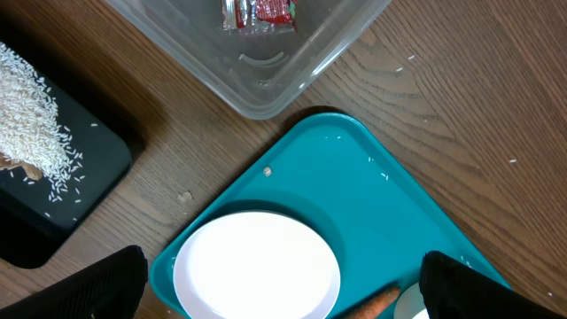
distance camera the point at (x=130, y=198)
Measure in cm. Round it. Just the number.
31
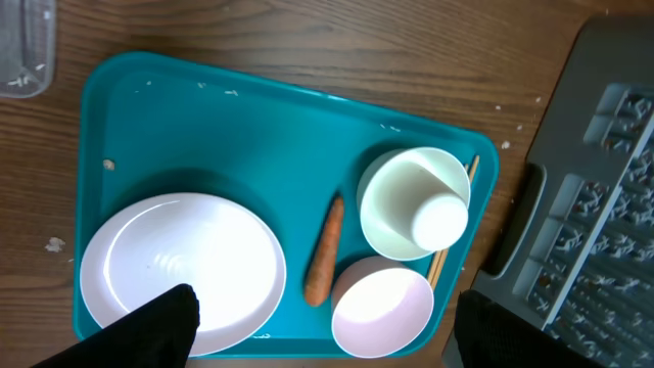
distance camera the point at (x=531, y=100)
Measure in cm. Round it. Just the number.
38
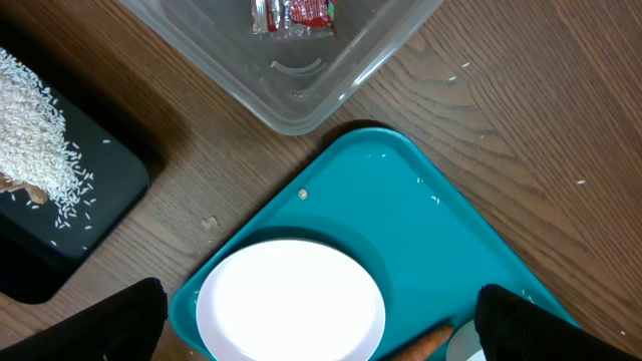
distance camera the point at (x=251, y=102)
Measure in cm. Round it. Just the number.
27
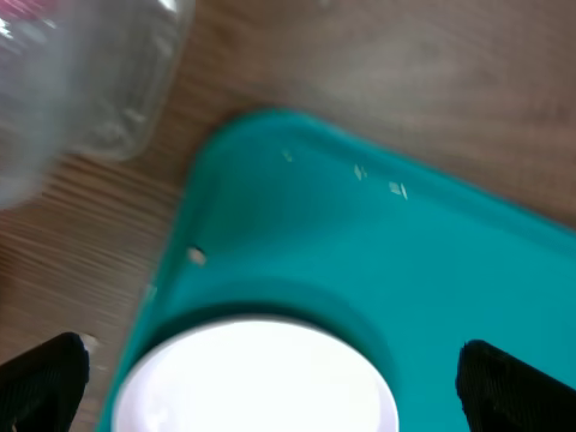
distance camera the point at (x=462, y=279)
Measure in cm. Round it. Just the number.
25
